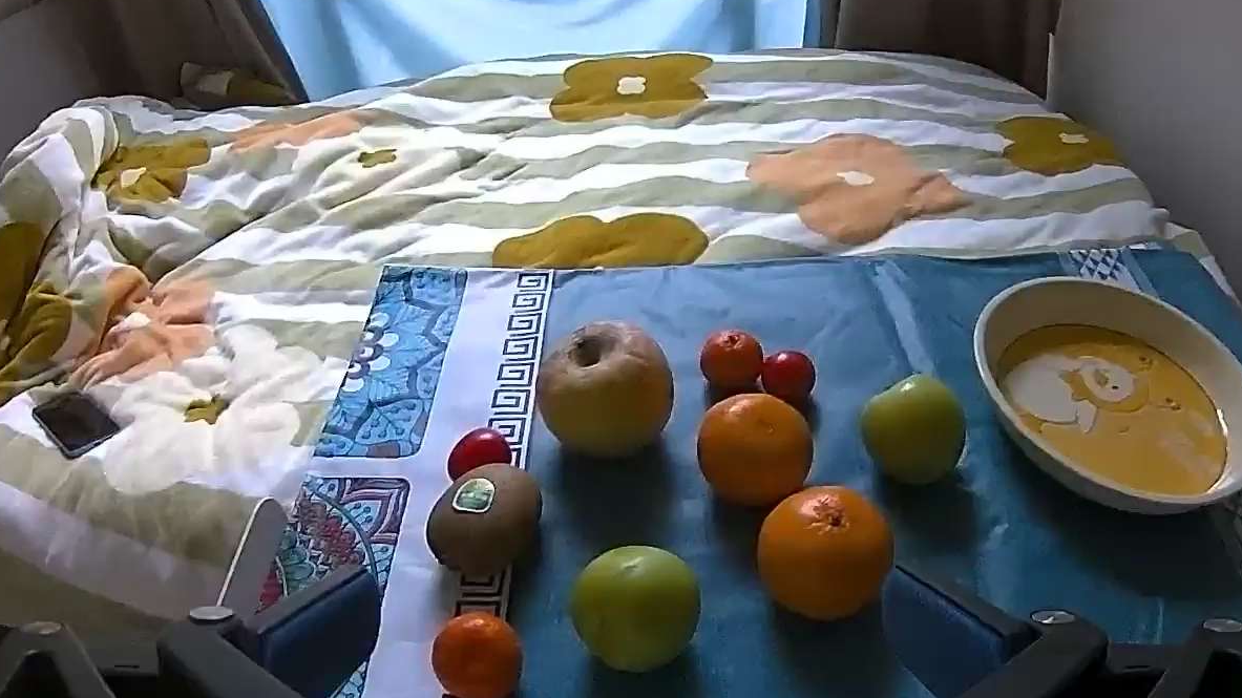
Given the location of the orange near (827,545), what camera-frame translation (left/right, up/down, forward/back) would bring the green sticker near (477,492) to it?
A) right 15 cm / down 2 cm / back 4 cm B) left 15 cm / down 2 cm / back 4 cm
A
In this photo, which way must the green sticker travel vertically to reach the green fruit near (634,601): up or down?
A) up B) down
B
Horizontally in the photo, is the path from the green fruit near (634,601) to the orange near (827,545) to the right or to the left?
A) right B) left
A
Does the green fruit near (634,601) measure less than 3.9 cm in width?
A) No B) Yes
A
